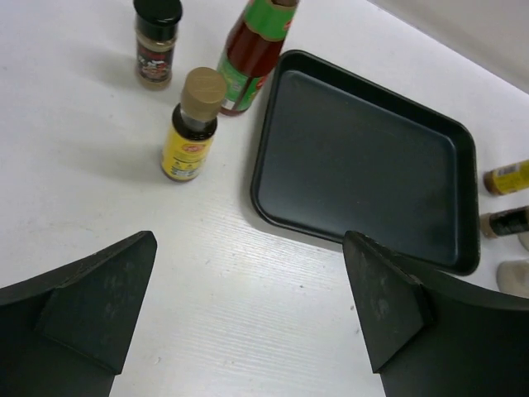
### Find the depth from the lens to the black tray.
The black tray sits about 437 millimeters away.

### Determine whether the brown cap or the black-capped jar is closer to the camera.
The brown cap is in front.

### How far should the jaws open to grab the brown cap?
25 millimeters

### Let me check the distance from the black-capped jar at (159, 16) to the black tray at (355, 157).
Straight line: 290 millimeters.

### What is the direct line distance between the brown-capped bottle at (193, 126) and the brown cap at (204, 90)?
roughly 34 millimeters

